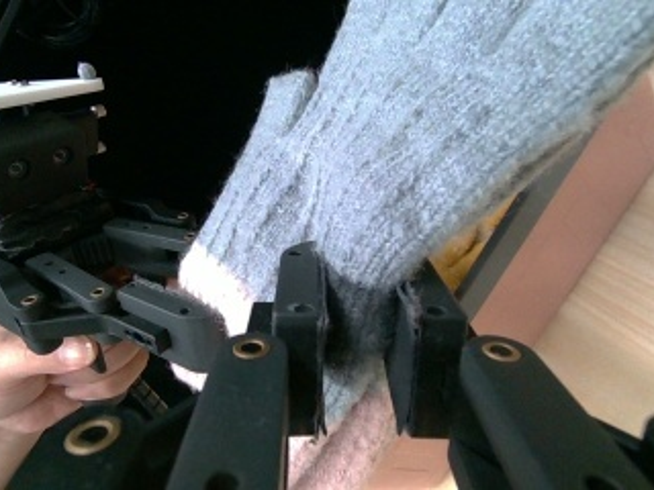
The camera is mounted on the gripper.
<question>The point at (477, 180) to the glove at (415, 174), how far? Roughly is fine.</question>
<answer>1 centimeter.</answer>
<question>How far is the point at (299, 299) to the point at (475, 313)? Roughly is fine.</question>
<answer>12 centimeters.</answer>
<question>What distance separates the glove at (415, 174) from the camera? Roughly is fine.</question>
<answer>9 centimeters.</answer>
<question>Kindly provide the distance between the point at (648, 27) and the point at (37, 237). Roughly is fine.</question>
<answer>20 centimeters.</answer>
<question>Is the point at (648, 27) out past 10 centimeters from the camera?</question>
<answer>No.</answer>
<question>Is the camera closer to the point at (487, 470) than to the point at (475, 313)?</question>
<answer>Yes.</answer>
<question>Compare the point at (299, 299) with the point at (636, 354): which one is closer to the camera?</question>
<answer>The point at (299, 299).</answer>
